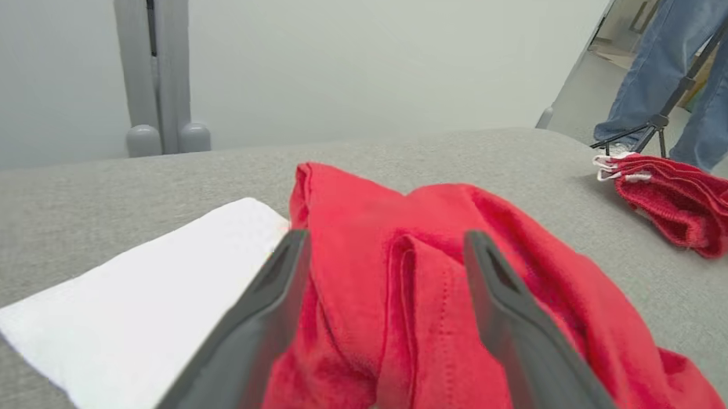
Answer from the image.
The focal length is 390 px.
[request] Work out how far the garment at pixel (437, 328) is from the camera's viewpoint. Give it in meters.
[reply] About 0.140 m.
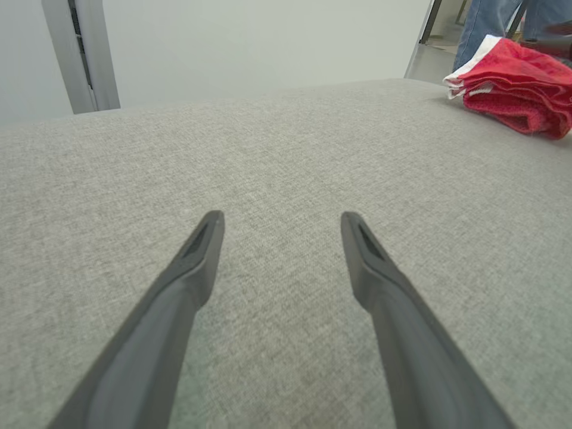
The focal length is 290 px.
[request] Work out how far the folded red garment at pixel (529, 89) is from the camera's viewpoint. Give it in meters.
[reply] About 0.312 m.
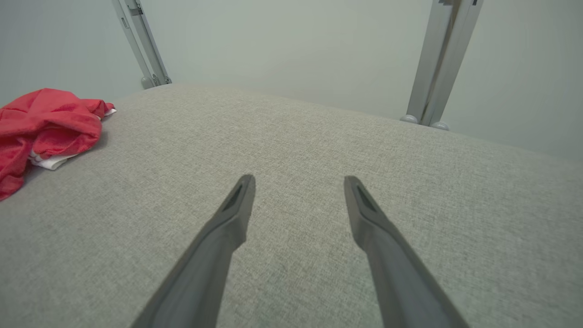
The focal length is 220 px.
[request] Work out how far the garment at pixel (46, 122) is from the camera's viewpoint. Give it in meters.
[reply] About 0.229 m.
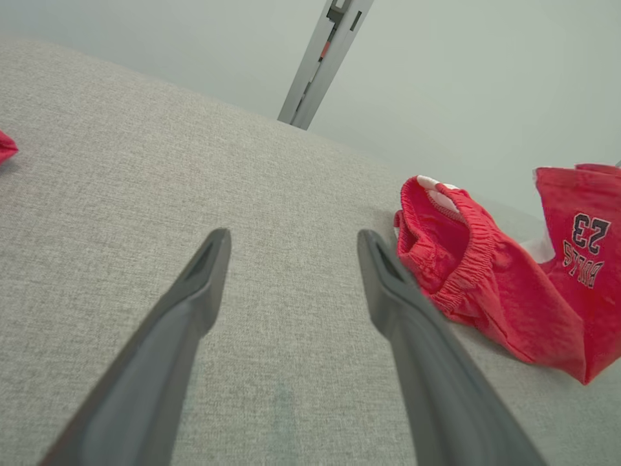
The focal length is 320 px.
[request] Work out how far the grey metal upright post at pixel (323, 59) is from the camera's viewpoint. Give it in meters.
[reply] About 0.626 m.
